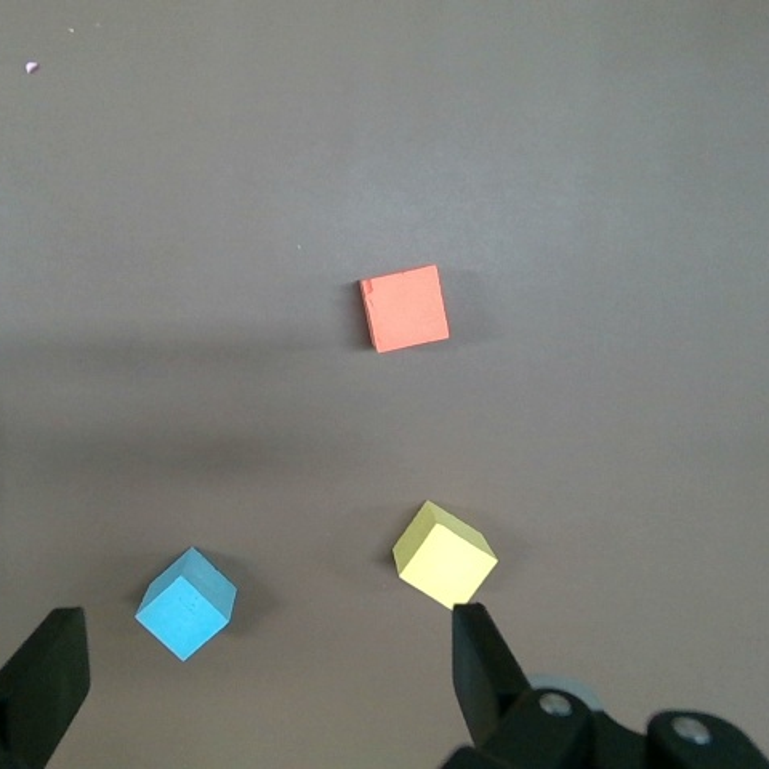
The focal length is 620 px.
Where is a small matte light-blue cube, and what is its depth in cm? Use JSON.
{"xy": [186, 607], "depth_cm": 54.1}
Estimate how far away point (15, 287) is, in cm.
55.6
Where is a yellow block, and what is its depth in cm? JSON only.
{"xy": [442, 556], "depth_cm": 52.9}
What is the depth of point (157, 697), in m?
0.623
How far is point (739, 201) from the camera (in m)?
0.531
